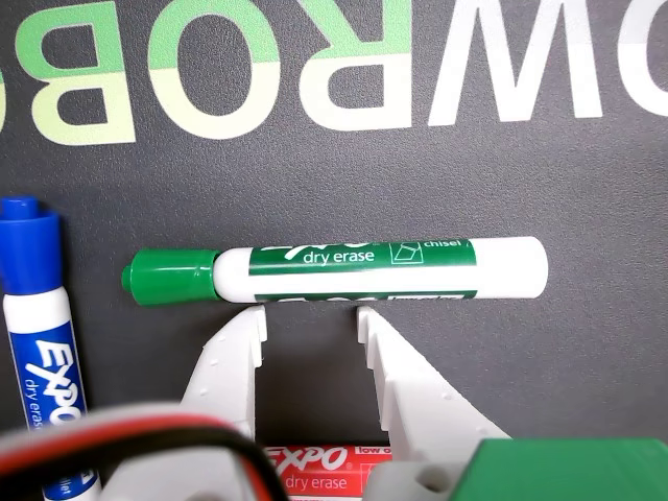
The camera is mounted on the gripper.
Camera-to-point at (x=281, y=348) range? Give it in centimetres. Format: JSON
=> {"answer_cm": 12.7}
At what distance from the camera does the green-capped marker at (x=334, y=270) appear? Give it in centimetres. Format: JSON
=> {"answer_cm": 10.3}
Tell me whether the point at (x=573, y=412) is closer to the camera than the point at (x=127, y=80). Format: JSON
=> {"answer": false}
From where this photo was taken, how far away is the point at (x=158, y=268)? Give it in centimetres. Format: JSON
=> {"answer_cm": 10.7}
